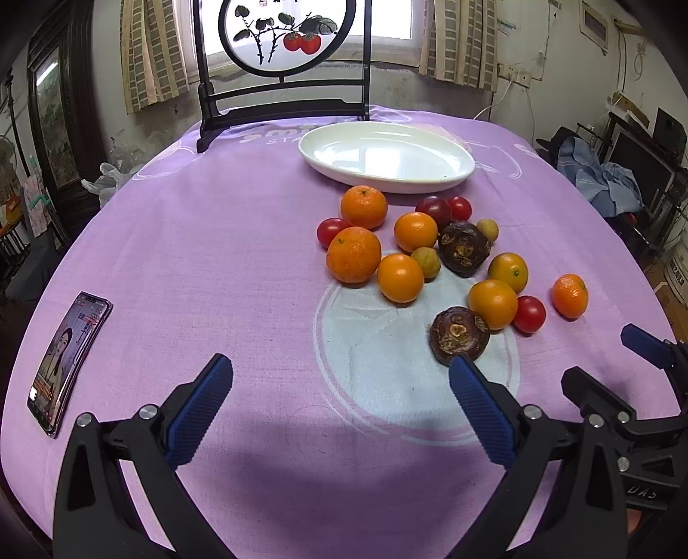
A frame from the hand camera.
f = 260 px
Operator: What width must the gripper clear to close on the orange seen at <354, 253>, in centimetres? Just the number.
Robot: 3.9
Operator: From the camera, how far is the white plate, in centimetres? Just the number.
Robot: 37.2
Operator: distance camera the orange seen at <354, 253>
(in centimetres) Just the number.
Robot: 19.1
